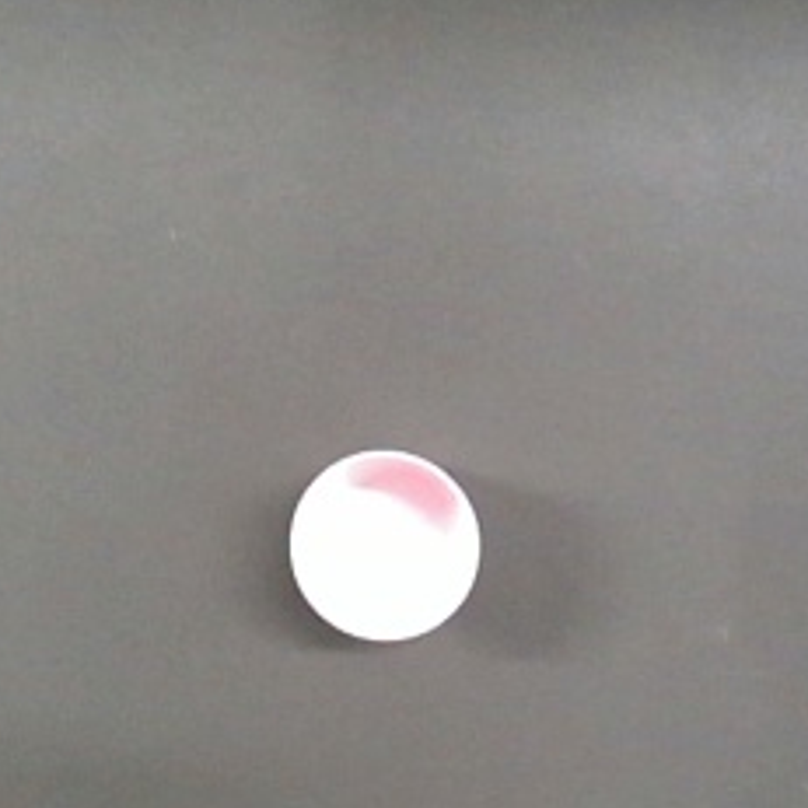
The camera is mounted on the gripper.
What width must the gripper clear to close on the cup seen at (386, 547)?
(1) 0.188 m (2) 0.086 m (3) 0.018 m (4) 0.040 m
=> (2)
